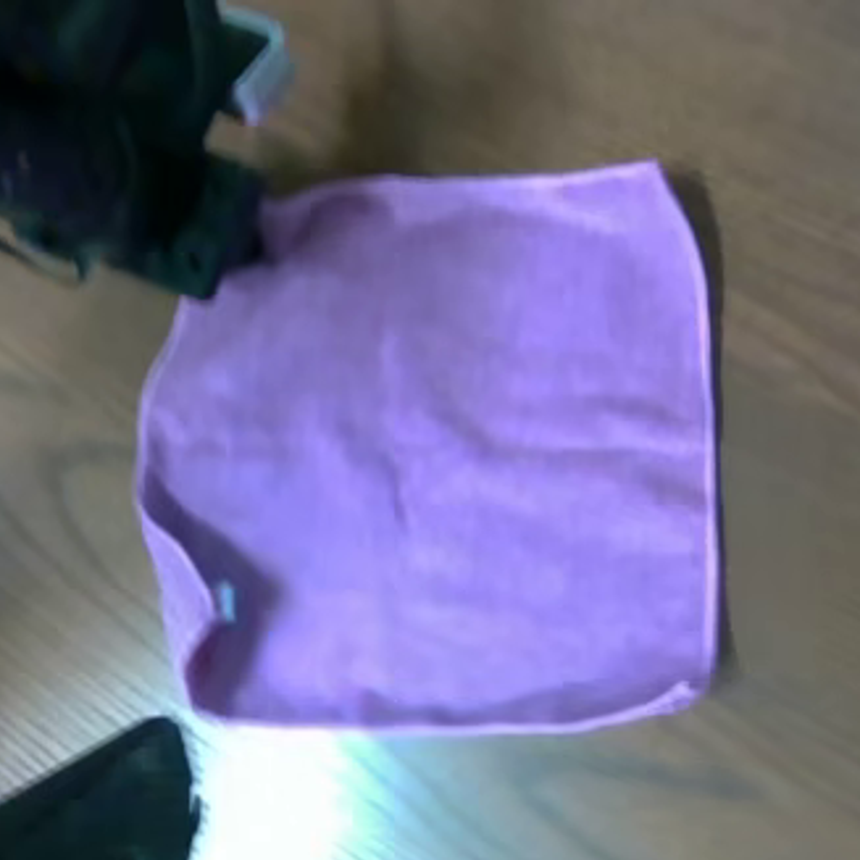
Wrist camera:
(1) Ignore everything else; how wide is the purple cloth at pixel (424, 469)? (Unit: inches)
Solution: Around 11.9 inches.
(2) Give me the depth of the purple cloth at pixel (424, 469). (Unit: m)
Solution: Around 0.437 metres.
